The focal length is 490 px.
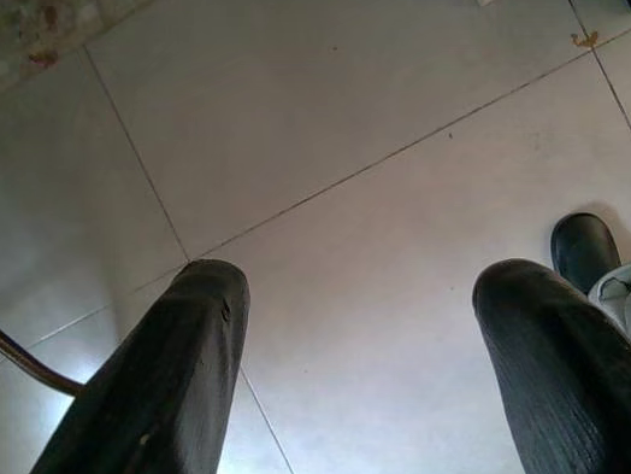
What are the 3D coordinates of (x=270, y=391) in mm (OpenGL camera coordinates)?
(-63, -215, -676)

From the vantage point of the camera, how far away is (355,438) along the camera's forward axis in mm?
653

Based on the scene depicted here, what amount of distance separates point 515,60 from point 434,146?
5.38 inches

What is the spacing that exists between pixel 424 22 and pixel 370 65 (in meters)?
0.082

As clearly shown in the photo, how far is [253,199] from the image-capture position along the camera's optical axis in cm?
66.3

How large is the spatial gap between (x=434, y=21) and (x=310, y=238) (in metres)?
0.308

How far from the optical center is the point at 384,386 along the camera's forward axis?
63.8 centimetres

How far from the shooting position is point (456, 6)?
1.938 ft

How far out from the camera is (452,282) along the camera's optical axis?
61.0 centimetres

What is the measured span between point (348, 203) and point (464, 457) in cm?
36.5

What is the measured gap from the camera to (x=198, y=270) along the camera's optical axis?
0.095 meters

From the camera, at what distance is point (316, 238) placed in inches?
25.47

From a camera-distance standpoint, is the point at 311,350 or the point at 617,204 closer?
the point at 617,204

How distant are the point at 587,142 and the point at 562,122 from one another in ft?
0.122

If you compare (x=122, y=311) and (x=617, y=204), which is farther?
(x=122, y=311)

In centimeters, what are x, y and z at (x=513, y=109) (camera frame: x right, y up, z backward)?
(23.8, 15.3, -58.4)

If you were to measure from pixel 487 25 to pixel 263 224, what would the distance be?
0.371 meters

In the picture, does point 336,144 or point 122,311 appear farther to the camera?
point 122,311

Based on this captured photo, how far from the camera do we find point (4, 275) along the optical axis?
2.613ft

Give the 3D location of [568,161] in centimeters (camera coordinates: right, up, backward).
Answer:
(30.2, 9.0, -57.4)

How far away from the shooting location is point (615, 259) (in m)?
0.547
